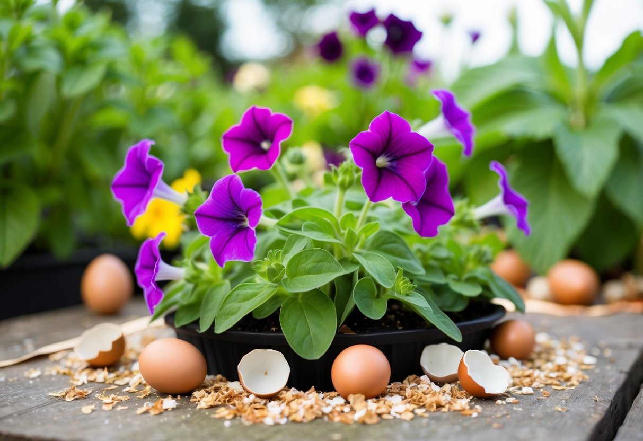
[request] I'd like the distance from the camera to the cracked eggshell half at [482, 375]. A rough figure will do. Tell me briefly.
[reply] Around 0.75 meters.
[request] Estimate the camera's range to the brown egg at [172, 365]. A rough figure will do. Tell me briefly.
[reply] I'd say 0.74 meters.
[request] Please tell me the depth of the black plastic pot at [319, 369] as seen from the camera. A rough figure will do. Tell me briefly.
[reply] 0.75 meters, roughly.
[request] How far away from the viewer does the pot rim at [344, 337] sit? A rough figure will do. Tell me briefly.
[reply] About 0.74 meters.
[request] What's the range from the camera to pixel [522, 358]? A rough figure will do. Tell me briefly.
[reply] The camera is 0.86 meters from pixel [522, 358].
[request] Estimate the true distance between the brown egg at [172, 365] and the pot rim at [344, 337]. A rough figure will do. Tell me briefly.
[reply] They're about 0.14 meters apart.
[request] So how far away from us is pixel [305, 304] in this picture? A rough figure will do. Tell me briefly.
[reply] It's 0.74 meters away.
